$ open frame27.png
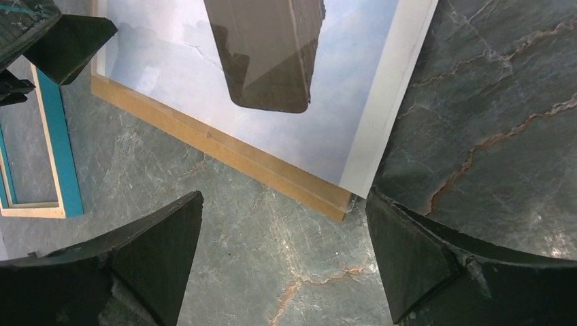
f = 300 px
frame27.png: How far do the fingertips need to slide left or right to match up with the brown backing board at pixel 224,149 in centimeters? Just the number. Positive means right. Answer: -4.1
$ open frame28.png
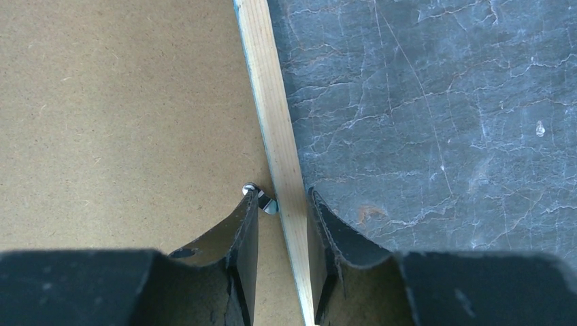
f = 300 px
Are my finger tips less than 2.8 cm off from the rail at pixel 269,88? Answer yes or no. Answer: no
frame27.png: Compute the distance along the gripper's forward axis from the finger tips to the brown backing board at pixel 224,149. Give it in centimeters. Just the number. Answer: 5.5
